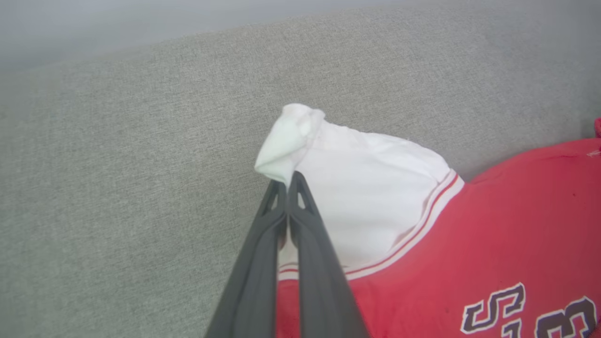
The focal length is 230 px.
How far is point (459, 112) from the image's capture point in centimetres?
23.8

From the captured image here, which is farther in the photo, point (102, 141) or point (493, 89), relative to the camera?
point (493, 89)

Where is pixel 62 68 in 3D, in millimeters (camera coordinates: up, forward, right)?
(90, 211, -230)

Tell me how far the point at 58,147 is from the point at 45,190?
0.121ft

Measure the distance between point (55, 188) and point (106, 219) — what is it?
0.052 m

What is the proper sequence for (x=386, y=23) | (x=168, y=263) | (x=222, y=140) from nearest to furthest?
(x=168, y=263), (x=222, y=140), (x=386, y=23)

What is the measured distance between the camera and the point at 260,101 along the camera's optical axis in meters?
0.216

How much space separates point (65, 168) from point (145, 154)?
0.064 metres

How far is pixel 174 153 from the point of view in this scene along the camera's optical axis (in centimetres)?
19.2

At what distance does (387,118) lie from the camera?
0.737 feet

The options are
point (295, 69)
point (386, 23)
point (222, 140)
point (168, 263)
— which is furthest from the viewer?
point (386, 23)

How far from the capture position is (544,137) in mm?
245

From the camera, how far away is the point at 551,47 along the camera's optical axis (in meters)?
0.304

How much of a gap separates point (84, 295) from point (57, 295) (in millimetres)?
20

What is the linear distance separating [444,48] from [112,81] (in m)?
0.360

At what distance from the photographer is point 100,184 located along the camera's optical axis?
17.7 cm

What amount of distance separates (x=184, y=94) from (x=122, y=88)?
0.058m

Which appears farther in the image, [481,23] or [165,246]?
[481,23]

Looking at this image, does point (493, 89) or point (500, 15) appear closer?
point (493, 89)

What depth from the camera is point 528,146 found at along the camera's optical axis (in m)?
0.238

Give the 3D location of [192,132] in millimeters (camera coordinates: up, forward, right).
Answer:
(24, 199, -93)

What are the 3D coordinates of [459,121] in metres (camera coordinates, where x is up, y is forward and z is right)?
(0.040, 0.235, 0.165)

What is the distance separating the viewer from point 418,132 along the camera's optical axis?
0.224m
